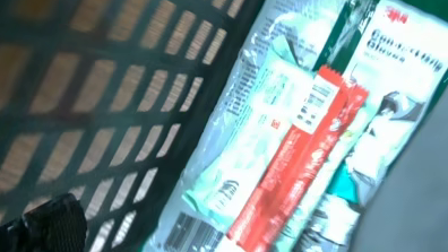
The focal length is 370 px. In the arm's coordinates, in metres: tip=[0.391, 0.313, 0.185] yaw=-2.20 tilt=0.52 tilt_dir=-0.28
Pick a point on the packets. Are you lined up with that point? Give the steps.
Packets: pixel (299, 139)
Spot straight below the gripper: (315, 147)
Offset right in the image ~ -0.009 m
Offset up in the image ~ 0.004 m
Image right, in the arm's axes = (cos(yaw), sin(yaw)) = (cos(-2.20), sin(-2.20)) = (-0.589, -0.808)
Image up, in the arm's axes = (-sin(yaw), cos(yaw)) = (0.808, -0.589)
Move = offset right * image right + offset up * image up = -0.009 * (-0.589, -0.808) + 0.004 * (0.808, -0.589) = (0.009, 0.005) m
New position = tip + move = (0.391, 0.313) + (0.009, 0.005) = (0.400, 0.318) m
Length of the move = sqrt(0.009**2 + 0.005**2) = 0.010 m
Lined up (within 0.02 m)? 0.010 < 0.02, so yes
